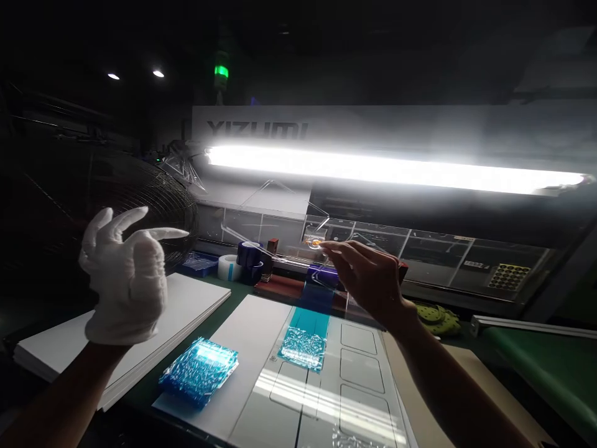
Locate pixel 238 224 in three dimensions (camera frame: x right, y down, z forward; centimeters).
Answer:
(-32.4, 0.0, 99.9)

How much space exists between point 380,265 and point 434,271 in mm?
889

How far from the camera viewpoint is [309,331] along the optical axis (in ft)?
2.30

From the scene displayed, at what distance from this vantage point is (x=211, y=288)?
0.83 m

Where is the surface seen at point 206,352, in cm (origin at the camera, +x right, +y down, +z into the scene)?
(-24.6, 45.4, 48.9)

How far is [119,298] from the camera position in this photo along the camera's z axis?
142 mm

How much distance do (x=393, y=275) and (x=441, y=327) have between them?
0.91 meters

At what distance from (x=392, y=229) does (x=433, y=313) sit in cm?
51.5

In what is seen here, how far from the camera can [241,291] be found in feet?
2.75

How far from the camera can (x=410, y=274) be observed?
2.989 feet

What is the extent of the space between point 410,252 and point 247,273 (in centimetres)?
76.3

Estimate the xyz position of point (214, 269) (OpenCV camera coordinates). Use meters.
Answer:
(-0.452, 0.322, 0.990)

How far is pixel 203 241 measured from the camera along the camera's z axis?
1046mm

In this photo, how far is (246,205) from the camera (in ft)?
3.14

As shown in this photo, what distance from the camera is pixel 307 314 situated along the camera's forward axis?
0.80 metres

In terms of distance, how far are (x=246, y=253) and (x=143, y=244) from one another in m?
0.81

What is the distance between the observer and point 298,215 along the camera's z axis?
36.58 inches
